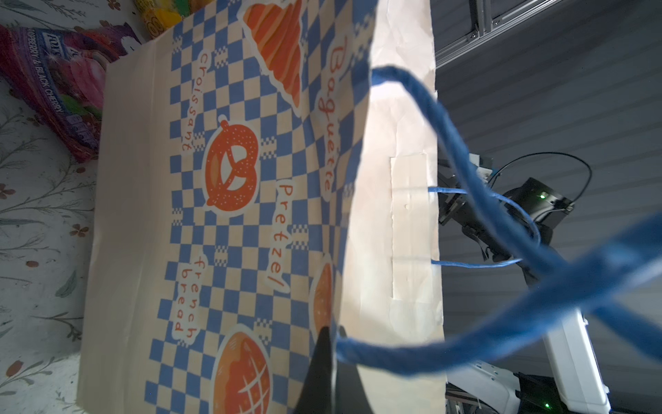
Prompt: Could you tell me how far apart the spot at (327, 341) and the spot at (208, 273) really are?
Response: 111 millimetres

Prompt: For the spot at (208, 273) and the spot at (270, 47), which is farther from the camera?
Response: the spot at (208, 273)

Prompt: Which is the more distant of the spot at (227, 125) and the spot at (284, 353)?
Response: the spot at (227, 125)

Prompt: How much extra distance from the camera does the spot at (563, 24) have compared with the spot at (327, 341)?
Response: 540 millimetres

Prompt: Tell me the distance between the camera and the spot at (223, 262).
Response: 152 millimetres

